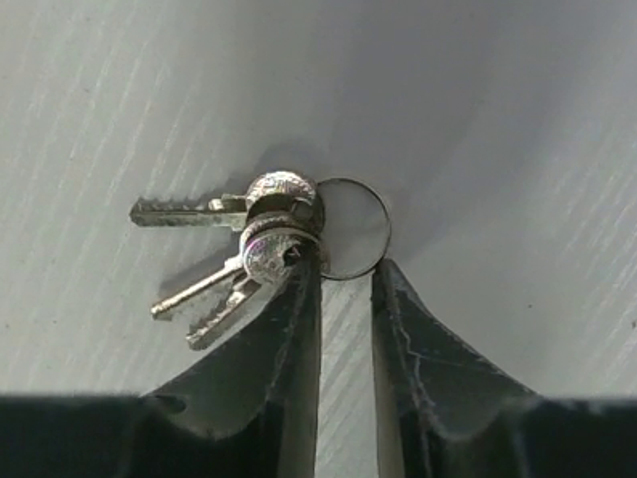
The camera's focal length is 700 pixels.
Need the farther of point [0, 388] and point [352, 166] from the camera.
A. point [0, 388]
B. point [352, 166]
A.
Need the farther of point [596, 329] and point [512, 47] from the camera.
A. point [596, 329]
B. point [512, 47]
A.
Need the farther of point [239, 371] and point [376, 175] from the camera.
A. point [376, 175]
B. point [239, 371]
A.
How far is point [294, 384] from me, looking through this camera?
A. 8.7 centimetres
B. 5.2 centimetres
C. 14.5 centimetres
A.
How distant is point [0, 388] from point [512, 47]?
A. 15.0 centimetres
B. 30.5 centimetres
A.
